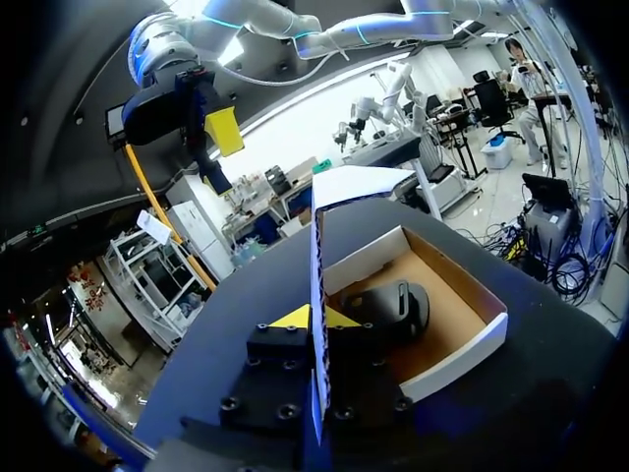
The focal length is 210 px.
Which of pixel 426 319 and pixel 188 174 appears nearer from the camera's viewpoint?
pixel 426 319

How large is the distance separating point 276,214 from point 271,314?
13.946 ft

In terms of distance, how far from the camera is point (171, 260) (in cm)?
315.6

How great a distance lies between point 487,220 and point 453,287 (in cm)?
153.4

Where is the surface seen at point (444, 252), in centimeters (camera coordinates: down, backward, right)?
(2.6, -21.8, 15.7)

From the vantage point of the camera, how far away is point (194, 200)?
13.792 ft

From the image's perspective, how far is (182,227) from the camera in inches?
136.94

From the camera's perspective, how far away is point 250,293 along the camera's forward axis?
469mm

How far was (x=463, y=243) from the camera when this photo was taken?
20.8cm

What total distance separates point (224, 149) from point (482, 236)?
1.55 meters

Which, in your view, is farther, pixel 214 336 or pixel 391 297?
pixel 214 336

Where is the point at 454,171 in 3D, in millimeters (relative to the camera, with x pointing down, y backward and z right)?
(-515, -1463, 1203)

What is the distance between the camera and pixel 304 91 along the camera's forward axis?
12.800 feet

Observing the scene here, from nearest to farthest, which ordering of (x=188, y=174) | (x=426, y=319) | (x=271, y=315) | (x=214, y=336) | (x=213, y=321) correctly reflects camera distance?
(x=426, y=319) → (x=271, y=315) → (x=214, y=336) → (x=213, y=321) → (x=188, y=174)

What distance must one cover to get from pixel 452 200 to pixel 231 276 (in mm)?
1773

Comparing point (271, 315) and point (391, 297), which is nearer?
point (391, 297)

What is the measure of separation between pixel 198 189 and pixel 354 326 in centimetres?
525.5

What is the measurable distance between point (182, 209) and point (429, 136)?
438.7 centimetres

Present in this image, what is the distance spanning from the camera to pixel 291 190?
4298mm

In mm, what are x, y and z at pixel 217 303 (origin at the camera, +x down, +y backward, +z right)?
(219, -549, -297)

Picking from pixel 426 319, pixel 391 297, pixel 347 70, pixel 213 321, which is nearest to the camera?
pixel 426 319

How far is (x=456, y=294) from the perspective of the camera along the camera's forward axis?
0.516 ft

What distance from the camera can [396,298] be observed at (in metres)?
0.18
